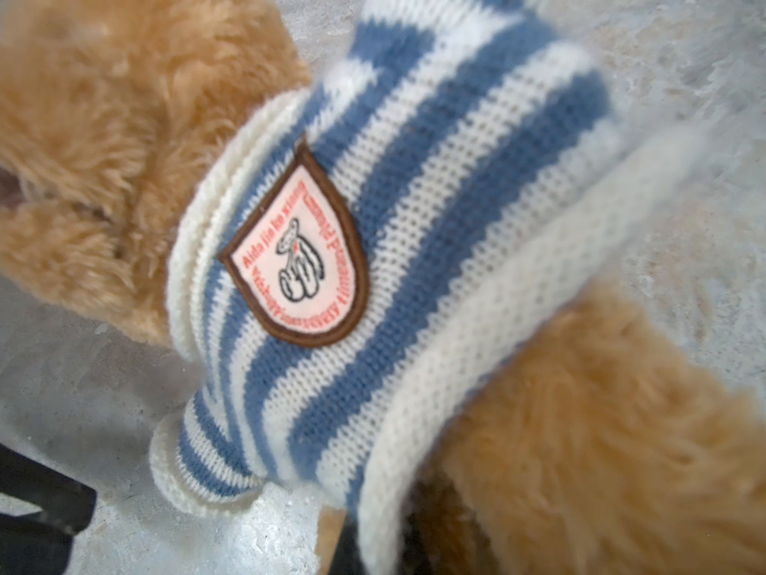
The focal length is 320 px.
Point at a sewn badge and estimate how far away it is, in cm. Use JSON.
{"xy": [295, 262], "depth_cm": 6.6}
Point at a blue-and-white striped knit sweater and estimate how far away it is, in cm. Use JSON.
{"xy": [457, 126], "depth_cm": 5.3}
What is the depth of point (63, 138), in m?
0.076
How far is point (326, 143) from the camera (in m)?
0.061
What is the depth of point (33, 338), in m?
0.212
